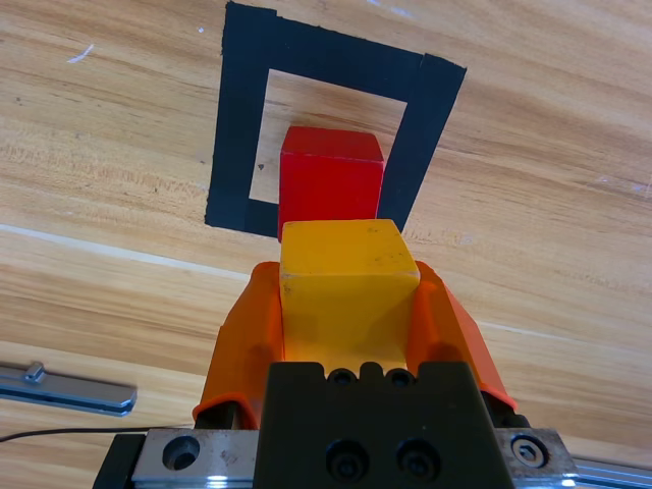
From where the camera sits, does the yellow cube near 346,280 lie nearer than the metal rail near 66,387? yes
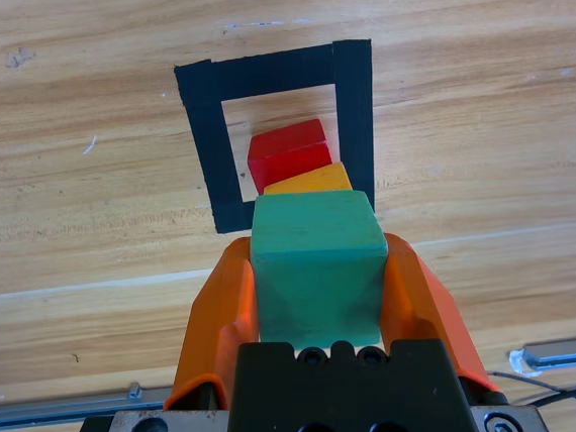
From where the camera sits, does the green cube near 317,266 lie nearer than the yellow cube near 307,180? yes
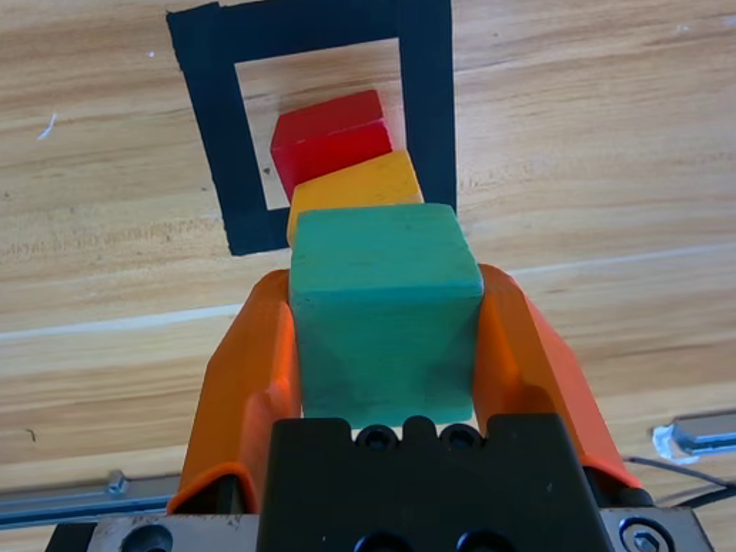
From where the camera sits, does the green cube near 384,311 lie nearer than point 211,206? yes
